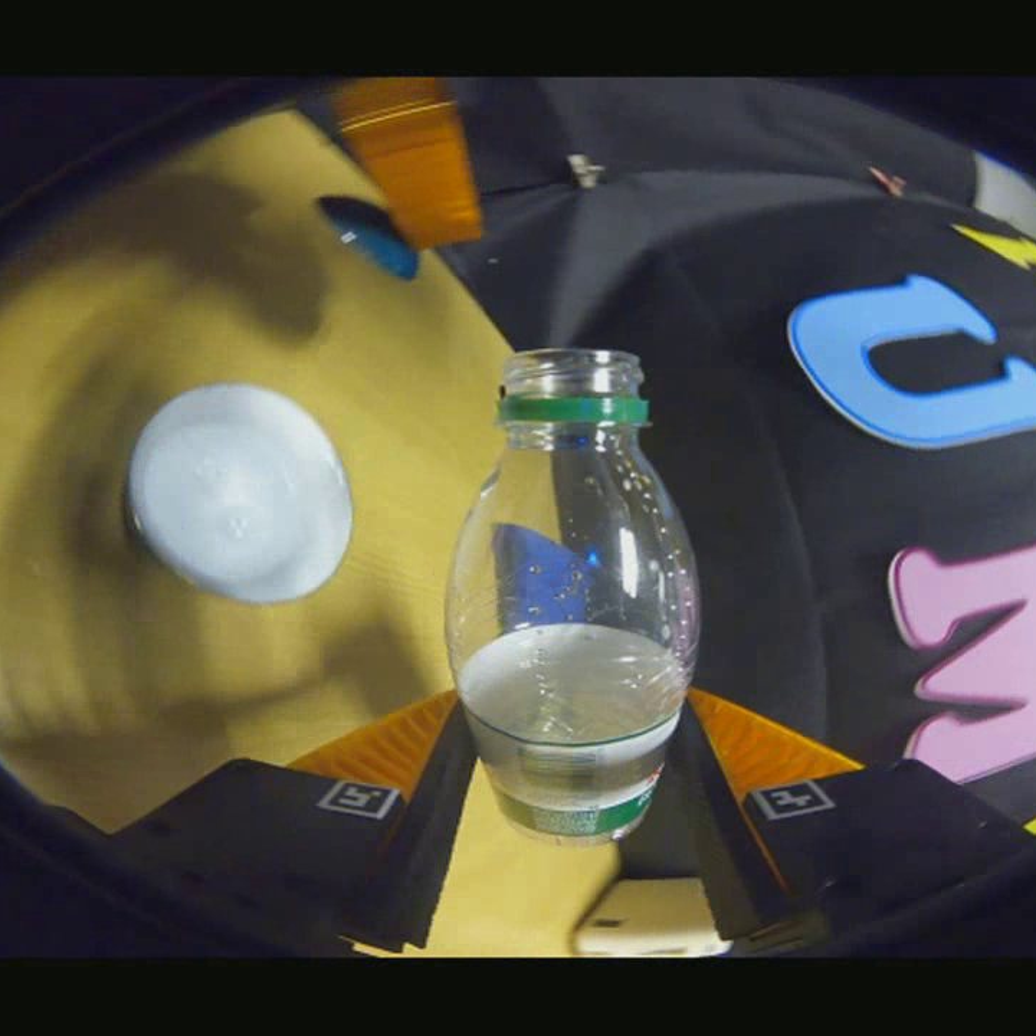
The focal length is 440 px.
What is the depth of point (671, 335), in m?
0.533
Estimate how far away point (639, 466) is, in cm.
10.1
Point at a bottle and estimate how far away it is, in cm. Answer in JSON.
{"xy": [576, 592], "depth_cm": 9.4}
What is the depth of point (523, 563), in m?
0.096
